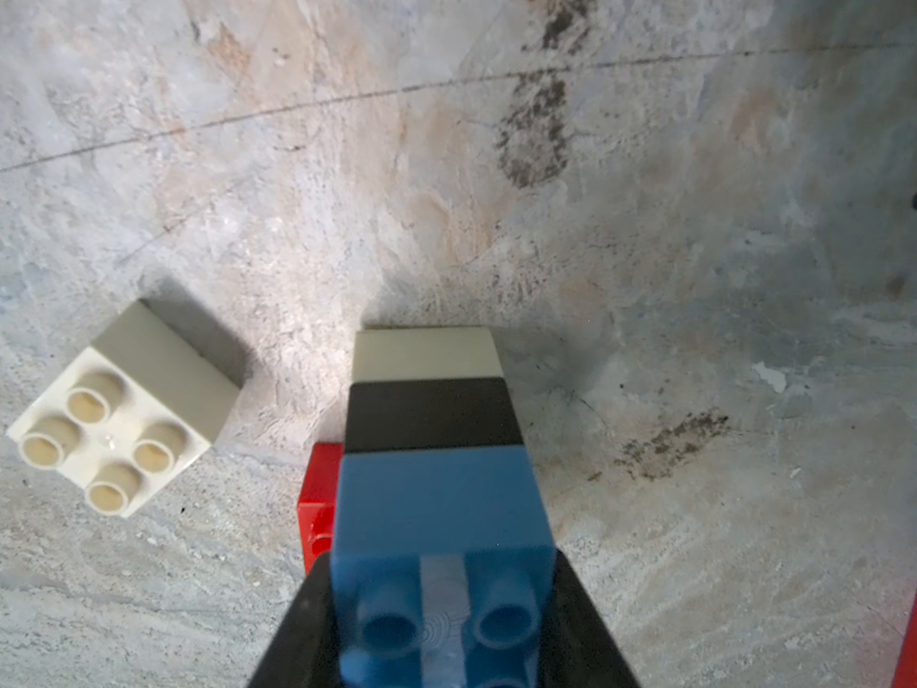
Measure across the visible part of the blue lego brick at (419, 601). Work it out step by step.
Physical size: about 3.1 cm
Endpoints: (335, 601), (546, 601)
Apparent size = 546 - 335 = 211 px
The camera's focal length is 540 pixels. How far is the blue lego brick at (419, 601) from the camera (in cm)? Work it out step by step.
Depth = focal length * physical size / apparent size = 540 * 3.1 / 211 = 7.9 cm
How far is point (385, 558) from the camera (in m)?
0.076
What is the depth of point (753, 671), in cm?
17.9
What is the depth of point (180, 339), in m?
0.126
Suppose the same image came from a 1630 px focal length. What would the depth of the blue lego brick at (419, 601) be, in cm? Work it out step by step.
Depth = focal length * physical size / apparent size = 1630 * 3.1 / 211 = 23.9 cm
